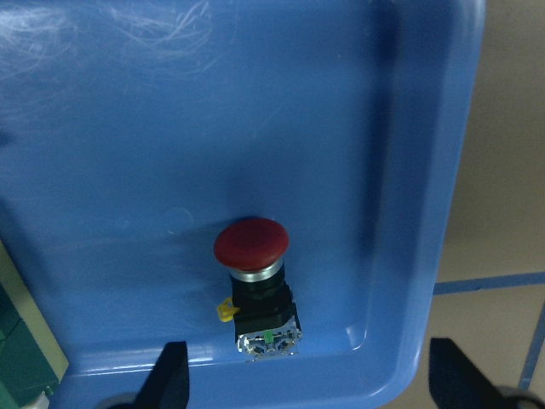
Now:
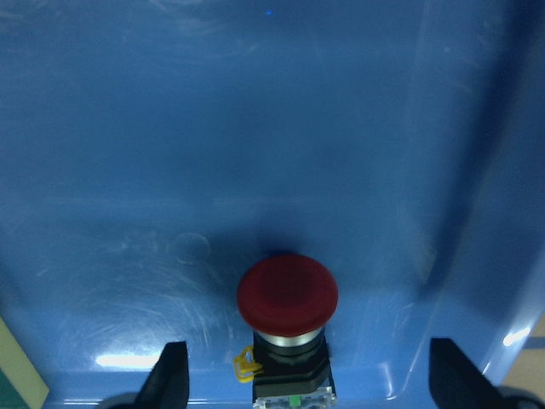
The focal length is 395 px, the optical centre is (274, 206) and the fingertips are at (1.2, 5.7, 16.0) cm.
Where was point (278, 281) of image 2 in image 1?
[244, 234]
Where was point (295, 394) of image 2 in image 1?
[268, 329]
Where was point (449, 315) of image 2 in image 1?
[382, 279]
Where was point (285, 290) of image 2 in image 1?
[250, 239]
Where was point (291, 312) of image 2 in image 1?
[254, 252]
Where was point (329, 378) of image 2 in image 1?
[294, 316]
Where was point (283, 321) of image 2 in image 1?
[248, 257]
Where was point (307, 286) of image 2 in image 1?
[266, 235]
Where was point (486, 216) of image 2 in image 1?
[393, 173]
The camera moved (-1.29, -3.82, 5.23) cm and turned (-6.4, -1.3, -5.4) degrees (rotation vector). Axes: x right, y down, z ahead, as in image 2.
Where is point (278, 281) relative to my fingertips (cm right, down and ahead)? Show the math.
Same point in image 1: (244, 234)
Lens distortion: small
With the camera's turn undone = (244, 234) rotated by (6.4, 1.3, 5.4) degrees = (253, 187)
Shift in y = 187 - 281 = -94 px
Pixels from centre = 187 - 206 = -19 px
Depth = (focal length × move down - pixels from centre × move ahead) / shift = (395 × (-3.82) - (-19) × 5.23) / (-94) = (-1508.9 - (-99.37)) / (-94) = -1409.53 / (-94) = 15.0 cm
Right of the camera = (x - centre x) × depth / focal length = (278 - 274) × 15.0 / 395 = 0.2 cm
Down from the camera = (y - centre y) × depth / focal length = (281 - 206) × 15.0 / 395 = 2.8 cm
From the fingertips = (right, down, depth) - fingertips = (0.2, 2.8, 15.0) - (1.2, 5.7, 16.0) = (-1.0, -2.9, -1.0) cm
Between the fingers? no
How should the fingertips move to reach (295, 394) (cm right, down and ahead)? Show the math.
Same point in image 1: (268, 329)
Lens distortion: small
With the camera's turn undone = (268, 329) rotated by (6.4, 1.3, 5.4) degrees = (268, 281)
Shift in y = 281 - 394 = -113 px
Pixels from centre = 281 - 206 = 75 px
Depth = (focal length × move down - pixels from centre × move ahead) / shift = (395 × (-3.82) - 75 × 5.23) / (-113) = (-1508.9 - 392.25) / (-113) = -1901.15 / (-113) = 16.8 cm
Right of the camera = (x - centre x) × depth / focal length = (295 - 274) × 16.8 / 395 = 0.9 cm
Down from the camera = (y - centre y) × depth / focal length = (394 - 206) × 16.8 / 395 = 8.0 cm
From the fingertips = (right, down, depth) - fingertips = (0.9, 8.0, 16.8) - (1.2, 5.7, 16.0) = (-0.3, 2.3, 0.8) cm
Between the fingers? no
